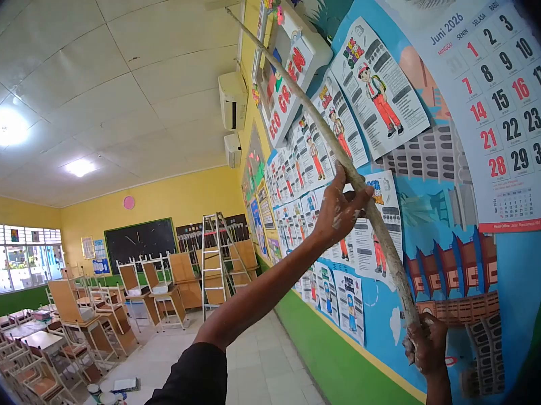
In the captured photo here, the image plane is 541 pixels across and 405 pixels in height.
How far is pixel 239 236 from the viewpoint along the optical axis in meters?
5.446

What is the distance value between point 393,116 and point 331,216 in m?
0.244

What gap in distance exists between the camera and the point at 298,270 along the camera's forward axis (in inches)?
12.85

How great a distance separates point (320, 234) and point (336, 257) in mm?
512

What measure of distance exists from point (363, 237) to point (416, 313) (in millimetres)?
307

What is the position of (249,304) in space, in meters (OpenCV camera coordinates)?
(-0.032, 0.164, 0.304)

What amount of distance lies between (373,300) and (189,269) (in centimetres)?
507.1

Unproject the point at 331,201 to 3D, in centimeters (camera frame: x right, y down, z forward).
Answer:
(9.8, -0.1, 32.6)

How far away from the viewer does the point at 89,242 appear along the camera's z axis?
17.936ft

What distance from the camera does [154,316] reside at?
363.0 centimetres

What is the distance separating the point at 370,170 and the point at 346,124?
0.142 metres

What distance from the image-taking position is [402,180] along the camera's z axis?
37.2cm

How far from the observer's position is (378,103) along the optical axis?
0.363 metres

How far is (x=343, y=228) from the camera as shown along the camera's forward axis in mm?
315

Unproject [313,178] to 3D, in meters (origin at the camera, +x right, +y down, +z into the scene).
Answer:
(0.171, -0.096, 0.813)

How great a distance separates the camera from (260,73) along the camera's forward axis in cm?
115.4

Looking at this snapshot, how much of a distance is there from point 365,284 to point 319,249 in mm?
387

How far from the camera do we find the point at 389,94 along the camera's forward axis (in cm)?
32.0
